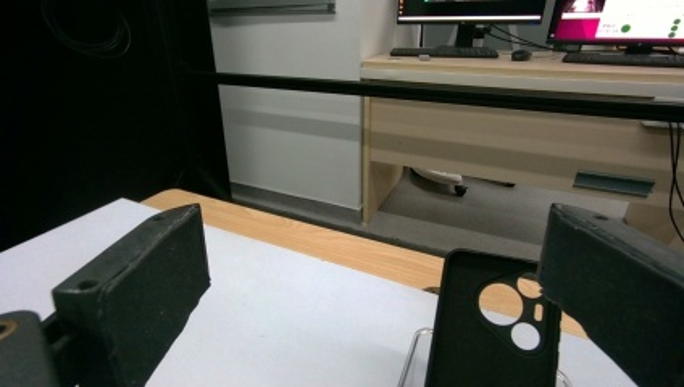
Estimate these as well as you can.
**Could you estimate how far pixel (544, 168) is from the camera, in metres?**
1.258 metres

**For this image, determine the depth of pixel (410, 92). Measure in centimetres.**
103.2 centimetres

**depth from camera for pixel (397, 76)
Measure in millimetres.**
1300 millimetres

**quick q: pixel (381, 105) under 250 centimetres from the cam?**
yes

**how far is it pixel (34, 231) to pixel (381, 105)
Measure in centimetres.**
133.1 centimetres

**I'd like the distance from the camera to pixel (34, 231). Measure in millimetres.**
1191 millimetres

